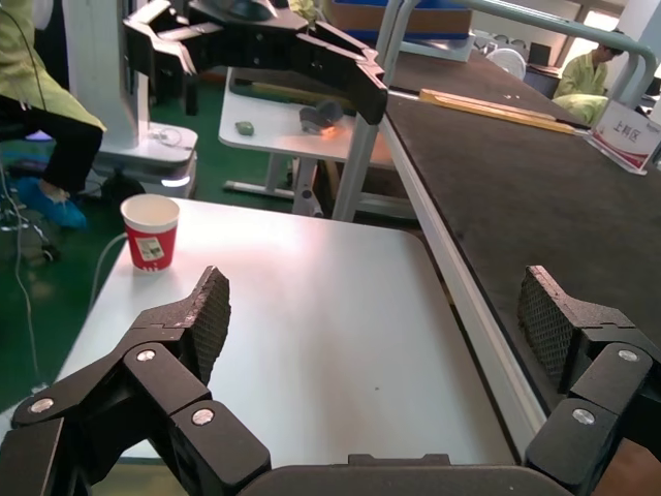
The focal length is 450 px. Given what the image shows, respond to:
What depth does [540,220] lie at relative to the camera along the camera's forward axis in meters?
0.629

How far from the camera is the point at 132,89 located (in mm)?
2012

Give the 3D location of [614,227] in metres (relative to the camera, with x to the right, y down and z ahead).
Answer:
(0.424, -0.030, 0.657)

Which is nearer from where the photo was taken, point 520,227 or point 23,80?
point 520,227

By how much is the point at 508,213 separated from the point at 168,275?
52.8 centimetres

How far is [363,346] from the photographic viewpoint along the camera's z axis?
2.210 feet

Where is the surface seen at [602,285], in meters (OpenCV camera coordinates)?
(0.318, 0.044, 0.513)

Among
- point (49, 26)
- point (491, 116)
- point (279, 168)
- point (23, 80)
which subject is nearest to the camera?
point (491, 116)

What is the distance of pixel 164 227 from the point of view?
2.217 ft

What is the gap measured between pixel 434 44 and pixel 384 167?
637 millimetres

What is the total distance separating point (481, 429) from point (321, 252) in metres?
0.411

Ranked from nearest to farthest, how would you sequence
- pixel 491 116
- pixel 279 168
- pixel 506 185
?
pixel 506 185 → pixel 491 116 → pixel 279 168

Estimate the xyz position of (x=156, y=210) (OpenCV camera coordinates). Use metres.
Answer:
(-0.267, -0.058, 0.699)

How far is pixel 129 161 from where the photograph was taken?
6.794ft

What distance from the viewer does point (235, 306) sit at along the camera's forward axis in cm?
69.8

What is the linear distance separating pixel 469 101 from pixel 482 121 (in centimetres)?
11.2

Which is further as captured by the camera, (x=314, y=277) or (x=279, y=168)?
(x=279, y=168)

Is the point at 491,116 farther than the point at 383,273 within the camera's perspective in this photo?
Yes

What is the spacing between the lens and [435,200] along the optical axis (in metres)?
0.613

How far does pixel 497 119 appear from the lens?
1.044 metres

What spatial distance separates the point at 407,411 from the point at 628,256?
1.181 ft

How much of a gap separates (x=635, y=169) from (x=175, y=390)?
1.079m

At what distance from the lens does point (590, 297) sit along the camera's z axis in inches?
19.25
